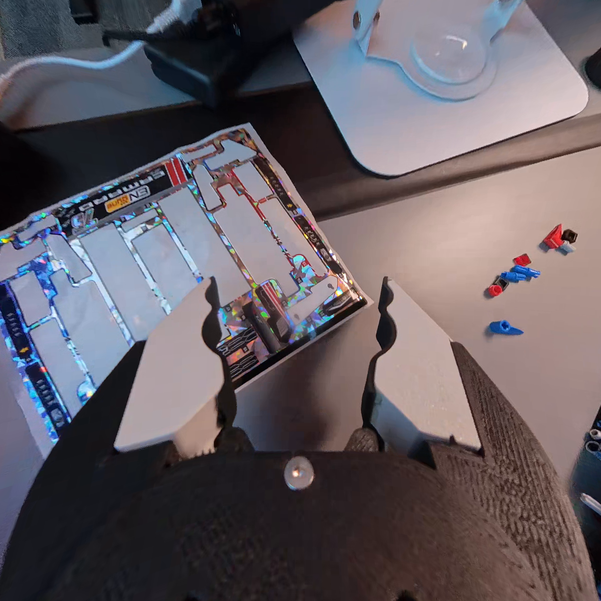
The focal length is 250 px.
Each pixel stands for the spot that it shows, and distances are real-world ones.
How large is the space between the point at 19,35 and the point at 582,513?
190.9 centimetres

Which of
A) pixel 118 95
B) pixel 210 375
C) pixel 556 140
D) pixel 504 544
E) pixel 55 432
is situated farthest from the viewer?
pixel 556 140

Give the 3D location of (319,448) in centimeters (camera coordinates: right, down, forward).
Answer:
(1.1, 8.6, 14.6)

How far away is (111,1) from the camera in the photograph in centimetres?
106.4

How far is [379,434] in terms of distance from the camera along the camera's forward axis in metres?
0.073

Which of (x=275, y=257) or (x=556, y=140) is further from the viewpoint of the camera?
(x=556, y=140)

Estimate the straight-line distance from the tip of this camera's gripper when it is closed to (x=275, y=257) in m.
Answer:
0.023

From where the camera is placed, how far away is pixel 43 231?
6.15 inches

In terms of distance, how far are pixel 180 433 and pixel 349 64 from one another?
0.272 m

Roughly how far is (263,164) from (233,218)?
4.9 centimetres

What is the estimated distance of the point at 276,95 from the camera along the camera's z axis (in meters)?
0.196

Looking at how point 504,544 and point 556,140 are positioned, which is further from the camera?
point 556,140

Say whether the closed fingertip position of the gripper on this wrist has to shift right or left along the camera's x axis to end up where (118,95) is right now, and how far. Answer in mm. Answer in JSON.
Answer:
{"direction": "left", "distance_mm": 132}

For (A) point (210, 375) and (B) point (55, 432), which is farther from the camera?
(B) point (55, 432)

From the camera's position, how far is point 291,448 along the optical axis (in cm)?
14.5

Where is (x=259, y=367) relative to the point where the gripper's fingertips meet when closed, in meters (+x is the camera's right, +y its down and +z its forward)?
(-0.024, 0.054, -0.001)

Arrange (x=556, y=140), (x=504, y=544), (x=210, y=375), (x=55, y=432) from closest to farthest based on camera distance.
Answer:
(x=504, y=544)
(x=210, y=375)
(x=55, y=432)
(x=556, y=140)

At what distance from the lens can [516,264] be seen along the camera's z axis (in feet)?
0.595

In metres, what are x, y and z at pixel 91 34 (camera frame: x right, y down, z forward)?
(-0.846, -1.075, 1.019)

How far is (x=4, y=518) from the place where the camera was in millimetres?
126

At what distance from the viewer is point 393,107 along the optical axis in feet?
0.648

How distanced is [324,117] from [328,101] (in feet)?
0.039

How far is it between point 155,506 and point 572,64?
413mm

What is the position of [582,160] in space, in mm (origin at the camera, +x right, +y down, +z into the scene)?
(230, -114, 206)

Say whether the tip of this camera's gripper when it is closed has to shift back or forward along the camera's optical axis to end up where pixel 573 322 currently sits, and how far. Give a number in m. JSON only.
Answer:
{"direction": "forward", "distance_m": 0.023}

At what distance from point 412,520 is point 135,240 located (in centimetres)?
18.4

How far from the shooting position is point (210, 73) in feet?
0.543
